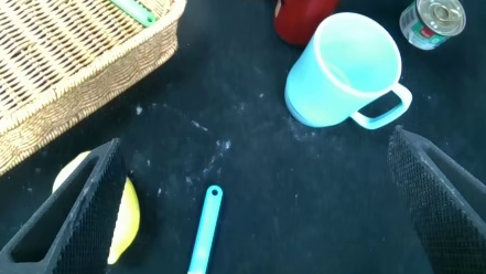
For the light blue mug near (346, 71), the width is 9cm.
In the comparison between the lemon near (128, 214) and the blue handle near (214, 196), the closer to the camera is the lemon.
In this image, the depth of the light blue mug near (346, 71) is roughly 35cm.
